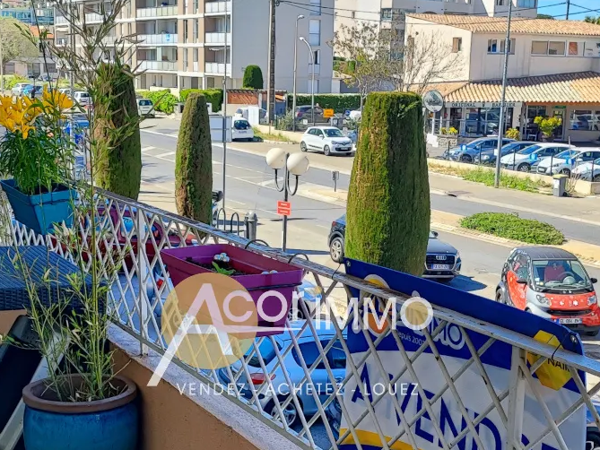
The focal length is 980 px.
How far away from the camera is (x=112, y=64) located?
395 centimetres

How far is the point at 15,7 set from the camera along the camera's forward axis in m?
4.14

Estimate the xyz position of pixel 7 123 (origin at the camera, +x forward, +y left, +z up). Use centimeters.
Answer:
(420, 124, 43)

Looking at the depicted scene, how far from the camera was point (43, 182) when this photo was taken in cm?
431

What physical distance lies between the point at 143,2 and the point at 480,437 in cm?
7311

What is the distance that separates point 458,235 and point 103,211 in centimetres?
2139

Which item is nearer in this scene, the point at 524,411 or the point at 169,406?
the point at 524,411

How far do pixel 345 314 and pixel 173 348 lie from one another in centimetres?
110

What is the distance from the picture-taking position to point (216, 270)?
338cm

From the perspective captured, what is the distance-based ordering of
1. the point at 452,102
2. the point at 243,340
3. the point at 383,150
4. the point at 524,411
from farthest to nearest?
the point at 452,102, the point at 383,150, the point at 243,340, the point at 524,411

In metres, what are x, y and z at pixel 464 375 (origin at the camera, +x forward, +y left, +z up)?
(2.16, -0.37, -0.34)

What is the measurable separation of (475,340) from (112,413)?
1924 millimetres

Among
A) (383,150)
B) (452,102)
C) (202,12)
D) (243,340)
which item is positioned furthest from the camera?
(202,12)

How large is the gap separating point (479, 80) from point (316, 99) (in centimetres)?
1129

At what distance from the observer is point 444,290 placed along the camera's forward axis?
228 centimetres

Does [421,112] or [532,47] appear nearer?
[421,112]

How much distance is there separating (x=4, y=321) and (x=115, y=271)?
74.0 inches

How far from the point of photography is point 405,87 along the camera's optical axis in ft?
175

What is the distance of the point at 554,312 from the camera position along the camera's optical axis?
15.8 metres

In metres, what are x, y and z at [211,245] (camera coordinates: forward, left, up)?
(3.61, 0.33, -0.08)

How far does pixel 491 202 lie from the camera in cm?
3109

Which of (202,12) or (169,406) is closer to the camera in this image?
(169,406)

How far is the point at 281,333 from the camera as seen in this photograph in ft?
10.9
